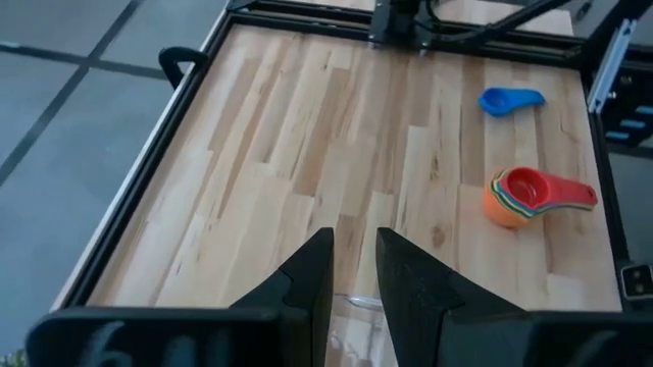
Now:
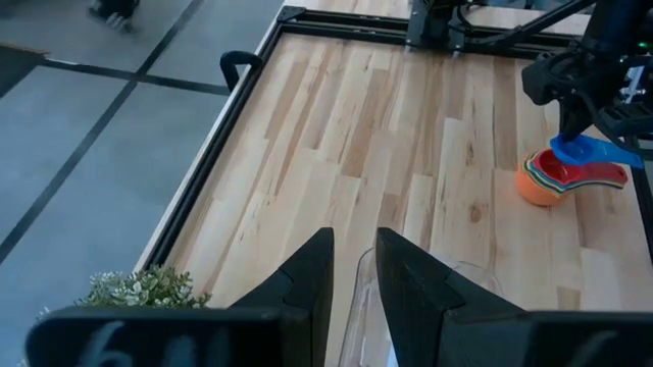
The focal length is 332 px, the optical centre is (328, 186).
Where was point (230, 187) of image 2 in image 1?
[167, 208]
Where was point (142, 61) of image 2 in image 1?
[94, 44]
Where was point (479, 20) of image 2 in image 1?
[448, 15]
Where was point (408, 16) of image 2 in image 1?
[372, 8]
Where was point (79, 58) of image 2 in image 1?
[23, 40]
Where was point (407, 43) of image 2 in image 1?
[370, 39]
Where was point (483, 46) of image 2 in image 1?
[452, 44]
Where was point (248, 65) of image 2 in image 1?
[192, 63]
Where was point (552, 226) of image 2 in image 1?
[518, 251]
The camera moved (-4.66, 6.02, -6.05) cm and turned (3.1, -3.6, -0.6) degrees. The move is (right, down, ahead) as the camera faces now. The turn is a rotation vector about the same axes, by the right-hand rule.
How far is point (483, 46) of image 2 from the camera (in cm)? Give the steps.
In image 1: (452, 44)
Lens distortion: small
Corrected for the turn = (452, 44) rotated by (-3.1, 3.6, 0.6) degrees = (475, 63)
Parallax in y = 63 - 46 = 17 px
Pixels from centre = 63 - 186 = -123 px
Depth = (focal length · move down - pixels from centre · move ahead) / parallax = (332 · 6.02 - (-123) · (-6.05)) / 17 = (1998.64 - 744.15) / 17 = 1254.49 / 17 = 73.8 cm
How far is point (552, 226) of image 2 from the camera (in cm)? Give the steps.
In image 1: (518, 251)
Lens distortion: small
Corrected for the turn = (518, 251) rotated by (-3.1, 3.6, 0.6) degrees = (549, 275)
Parallax in y = 275 - 226 = 49 px
Pixels from centre = 275 - 186 = 89 px
Depth = (focal length · move down - pixels from centre · move ahead) / parallax = (332 · 6.02 - 89 · (-6.05)) / 49 = (1998.64 - (-538.45)) / 49 = 2537.09 / 49 = 51.8 cm
